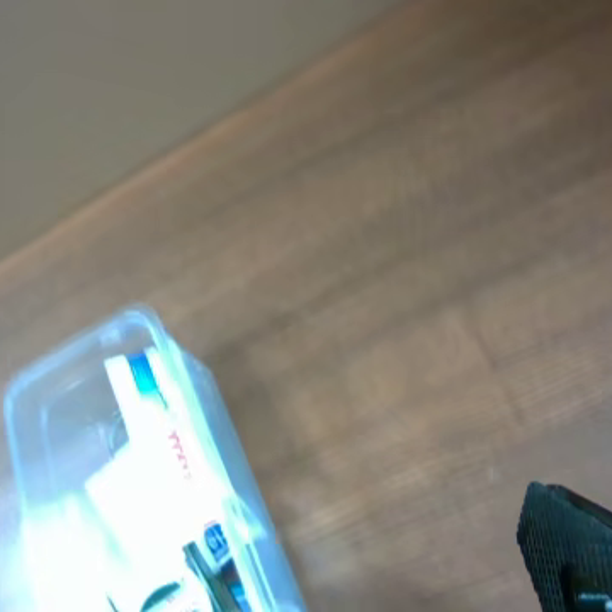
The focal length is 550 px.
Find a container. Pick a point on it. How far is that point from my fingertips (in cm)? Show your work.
Where the fingertips would meet: pixel (269, 506), depth ≈ 9.5 cm
Container: pixel (148, 532), depth ≈ 36.2 cm
Forward = object depth − fingertip depth = 36.2 − 9.5 = 26.7 cm
Right of the fingertips ≈ -8.0 cm
Down from the fingertips ≈ 11.6 cm
Total distance = √(forward² + right² + down²) = √(26.7² + (-8.0)² + 11.6²) = 30.2 cm
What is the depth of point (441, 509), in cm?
35.3
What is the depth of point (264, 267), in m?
0.462
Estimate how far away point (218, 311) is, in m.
0.461
